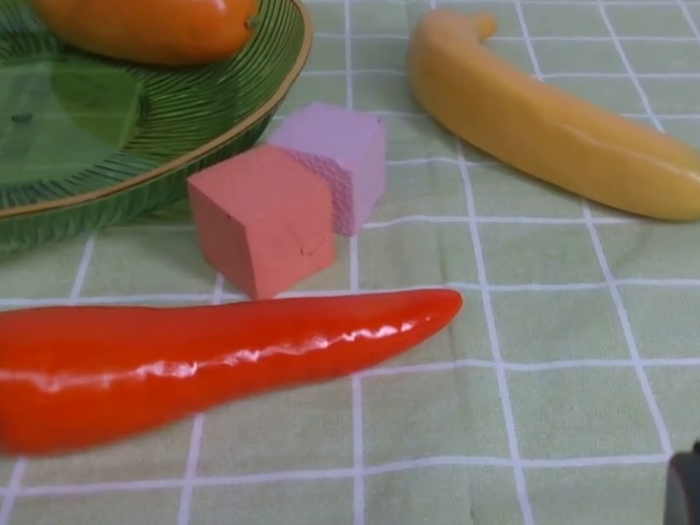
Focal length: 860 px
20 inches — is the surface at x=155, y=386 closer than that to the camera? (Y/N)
Y
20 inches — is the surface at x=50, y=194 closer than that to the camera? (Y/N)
Y
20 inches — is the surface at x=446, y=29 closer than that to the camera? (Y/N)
Y
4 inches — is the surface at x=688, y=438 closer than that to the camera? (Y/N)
N
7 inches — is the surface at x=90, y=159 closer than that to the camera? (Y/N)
N
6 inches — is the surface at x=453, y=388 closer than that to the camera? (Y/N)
N
